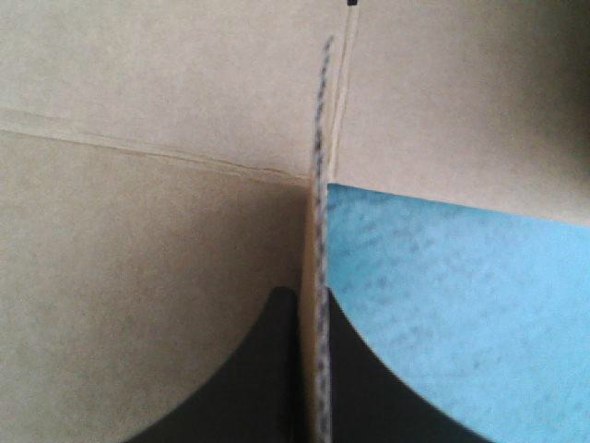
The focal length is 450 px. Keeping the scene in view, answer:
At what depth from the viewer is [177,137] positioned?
181 millimetres

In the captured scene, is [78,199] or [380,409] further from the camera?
[78,199]

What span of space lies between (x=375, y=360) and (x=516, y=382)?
0.500 feet

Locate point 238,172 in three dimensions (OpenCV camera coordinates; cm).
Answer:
(-2.2, -1.1, 18.3)

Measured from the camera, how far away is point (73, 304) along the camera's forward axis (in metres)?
0.179

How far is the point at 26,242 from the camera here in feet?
0.584

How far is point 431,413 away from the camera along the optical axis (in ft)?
0.219

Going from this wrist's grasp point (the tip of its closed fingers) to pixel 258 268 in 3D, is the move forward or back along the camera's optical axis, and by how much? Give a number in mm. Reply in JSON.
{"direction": "forward", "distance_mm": 62}

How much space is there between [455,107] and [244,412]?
159 mm

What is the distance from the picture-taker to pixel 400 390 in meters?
0.074

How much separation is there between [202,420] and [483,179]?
0.535 ft

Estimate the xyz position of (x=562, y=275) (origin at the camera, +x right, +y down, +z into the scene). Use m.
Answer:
(0.116, 0.033, 0.199)

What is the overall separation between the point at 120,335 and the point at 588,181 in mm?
204

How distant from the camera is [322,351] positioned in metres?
0.085

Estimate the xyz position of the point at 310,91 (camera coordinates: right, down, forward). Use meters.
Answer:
(0.007, -0.044, 0.184)

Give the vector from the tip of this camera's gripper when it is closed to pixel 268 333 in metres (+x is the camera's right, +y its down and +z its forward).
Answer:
(-0.007, -0.005, -0.030)

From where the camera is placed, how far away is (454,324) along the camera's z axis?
0.649 feet

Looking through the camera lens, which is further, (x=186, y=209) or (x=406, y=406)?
(x=186, y=209)

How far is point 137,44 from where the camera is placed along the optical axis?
17.9 cm

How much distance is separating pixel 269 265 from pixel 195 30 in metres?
0.097

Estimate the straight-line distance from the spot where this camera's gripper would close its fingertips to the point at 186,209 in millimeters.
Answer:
79

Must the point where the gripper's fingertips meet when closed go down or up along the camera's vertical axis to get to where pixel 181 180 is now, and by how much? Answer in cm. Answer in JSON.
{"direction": "up", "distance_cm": 4.0}

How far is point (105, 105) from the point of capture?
179 mm

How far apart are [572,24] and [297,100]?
0.118 metres

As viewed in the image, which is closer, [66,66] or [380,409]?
[380,409]
